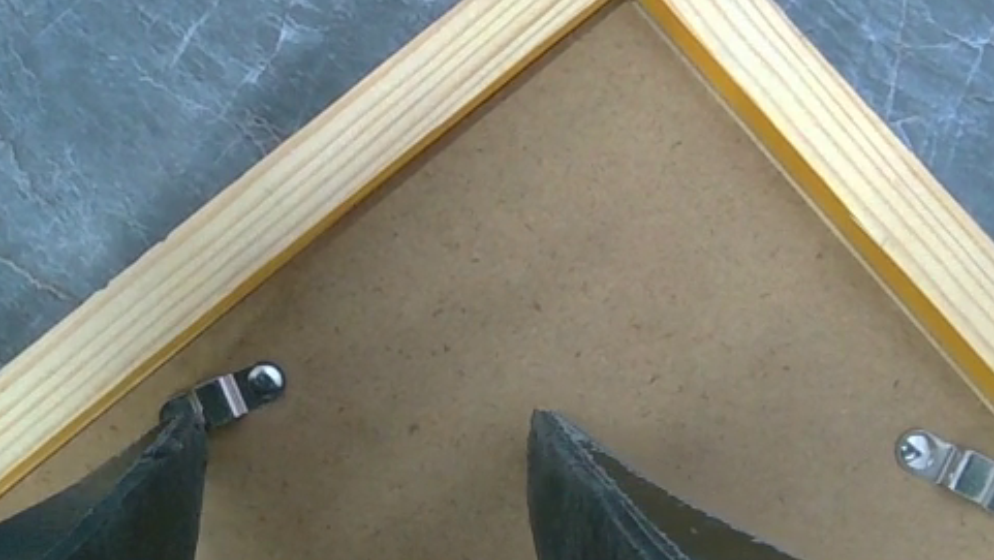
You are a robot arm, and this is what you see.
Q: Straight-line distance, gripper fingertips to the small metal clip at (968, 472) in cm? Format: JSON
A: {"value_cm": 11}
